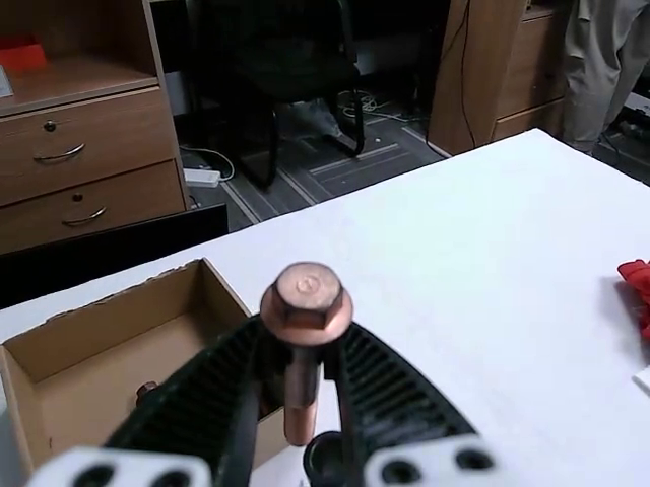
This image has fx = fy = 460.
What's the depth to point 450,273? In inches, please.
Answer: roughly 16.2 in
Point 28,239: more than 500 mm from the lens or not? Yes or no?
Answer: yes
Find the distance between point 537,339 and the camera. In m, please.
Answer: roughly 0.363 m
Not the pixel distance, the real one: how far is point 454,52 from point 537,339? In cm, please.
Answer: roughly 122.4 cm
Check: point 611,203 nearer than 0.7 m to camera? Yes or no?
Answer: yes
